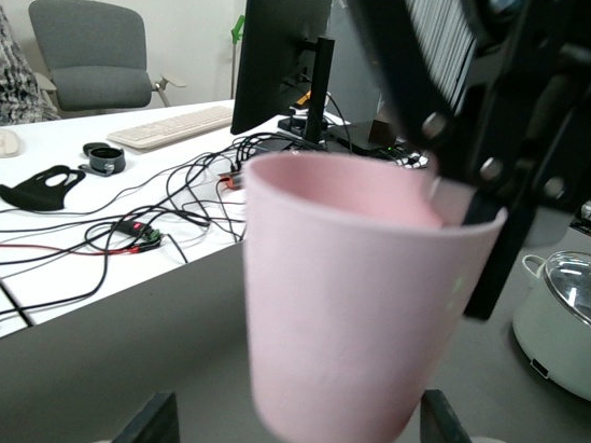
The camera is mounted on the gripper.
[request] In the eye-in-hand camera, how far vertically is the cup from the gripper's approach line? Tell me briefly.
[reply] Nudge it 6.3 cm up.
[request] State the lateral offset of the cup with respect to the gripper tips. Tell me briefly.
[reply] 1.9 cm right.
